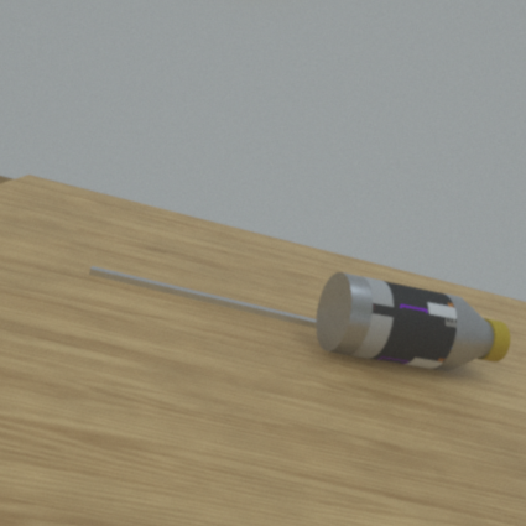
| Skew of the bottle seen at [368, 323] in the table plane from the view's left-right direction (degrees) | 16 |
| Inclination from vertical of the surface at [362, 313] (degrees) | 19 |
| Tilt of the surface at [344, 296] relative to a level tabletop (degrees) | 90 |
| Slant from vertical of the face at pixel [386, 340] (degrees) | 14 |
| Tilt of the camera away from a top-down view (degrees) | 79 |
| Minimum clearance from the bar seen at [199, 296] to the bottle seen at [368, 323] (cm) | 2.2 |
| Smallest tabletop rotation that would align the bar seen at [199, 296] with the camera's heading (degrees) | 83 |
